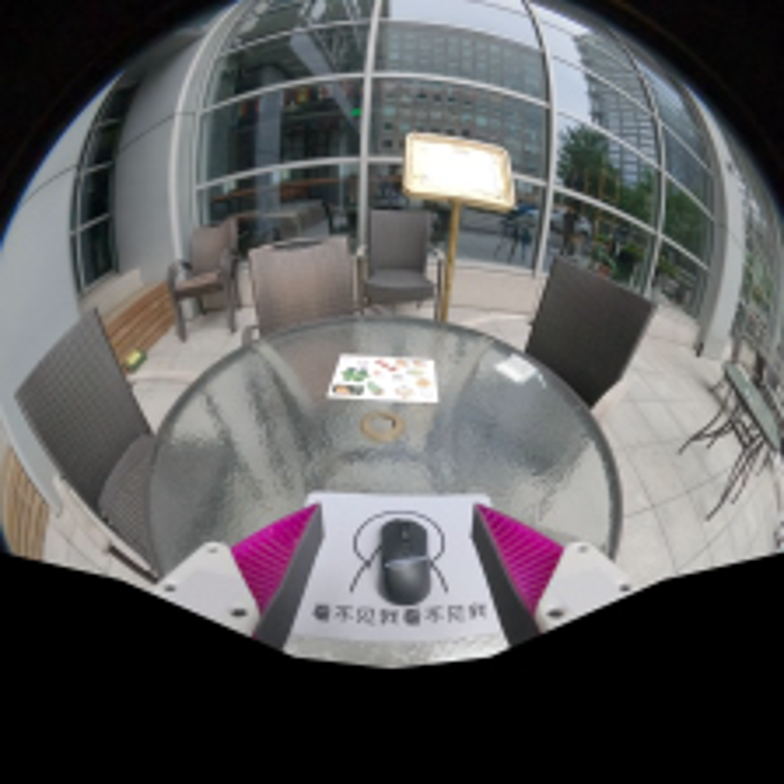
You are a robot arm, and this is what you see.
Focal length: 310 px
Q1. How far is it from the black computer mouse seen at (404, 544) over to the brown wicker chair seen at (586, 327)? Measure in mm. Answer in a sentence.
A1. The black computer mouse seen at (404, 544) and the brown wicker chair seen at (586, 327) sit about 1172 mm from each other.

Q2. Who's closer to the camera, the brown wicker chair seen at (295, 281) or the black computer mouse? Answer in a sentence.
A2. Of the black computer mouse and the brown wicker chair seen at (295, 281), the one nearer the lens is the black computer mouse.

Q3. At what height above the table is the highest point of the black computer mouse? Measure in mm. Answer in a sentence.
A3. Measured up from the table, the highest point of the black computer mouse is at 46 mm.

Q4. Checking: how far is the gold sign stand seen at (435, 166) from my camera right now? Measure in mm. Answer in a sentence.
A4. The range from the camera to the gold sign stand seen at (435, 166) is 916 mm.

